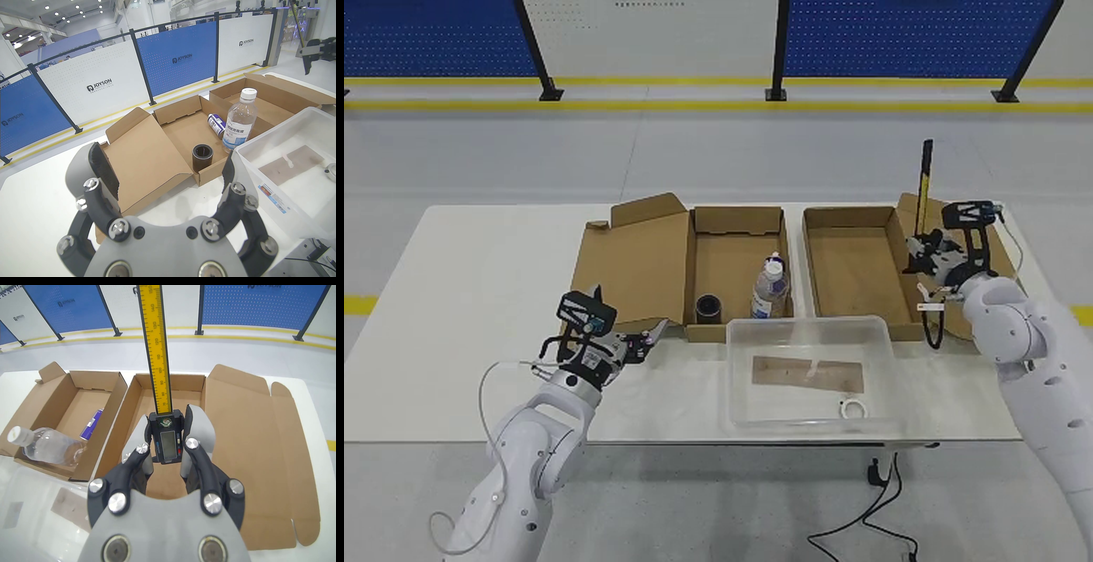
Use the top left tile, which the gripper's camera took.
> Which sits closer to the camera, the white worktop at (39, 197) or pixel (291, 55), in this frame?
The white worktop at (39, 197) is nearer the lens.
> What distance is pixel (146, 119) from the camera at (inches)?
Maybe 19.0 in.
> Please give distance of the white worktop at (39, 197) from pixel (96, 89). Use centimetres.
~210.7 cm
